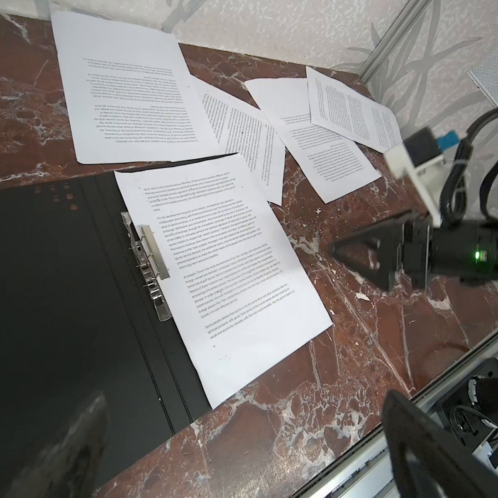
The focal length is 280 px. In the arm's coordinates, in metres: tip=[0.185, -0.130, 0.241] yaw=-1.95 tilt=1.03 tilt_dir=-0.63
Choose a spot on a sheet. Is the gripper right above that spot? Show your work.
Sheet: at (250, 312)
Going straight down, the gripper lands at: (154, 414)
Offset right in the image ~ 0.107 m
Offset up in the image ~ 0.110 m
Image right, in the arm's axes = (cos(yaw), sin(yaw)) = (cos(-1.95), sin(-1.95)) = (-0.370, -0.929)
Image up, in the arm's axes = (-sin(yaw), cos(yaw)) = (0.929, -0.370)
Move = offset right * image right + offset up * image up = 0.107 * (-0.370, -0.929) + 0.110 * (0.929, -0.370) = (0.063, -0.140) m
New position = tip + move = (0.185, -0.130) + (0.063, -0.140) = (0.248, -0.270) m
Distance to move = sqrt(0.063**2 + (-0.140)**2) = 0.154 m
Lined up (within 0.02 m)? 0.154 >= 0.02, so no
